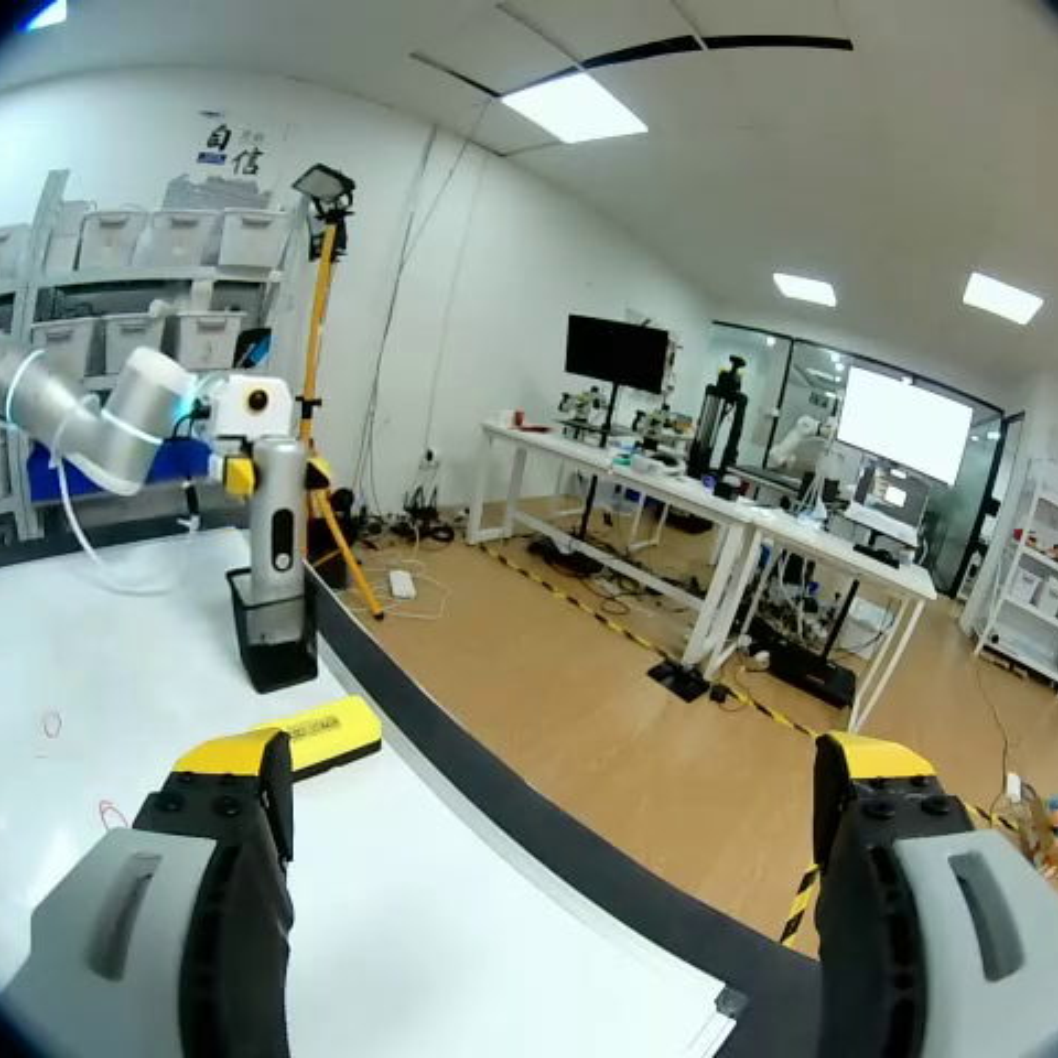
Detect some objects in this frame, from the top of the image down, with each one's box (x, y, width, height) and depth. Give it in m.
yellow tripod: [300, 220, 84, 399]; 1.957 m
black monitor: [564, 315, 104, 77]; 2.369 m
white desk: [703, 507, 234, 225]; 1.292 m
black mesh pen holder: [227, 566, 90, 128]; 0.369 m
yellow whiteboard eraser: [256, 697, 125, 83]; 0.326 m

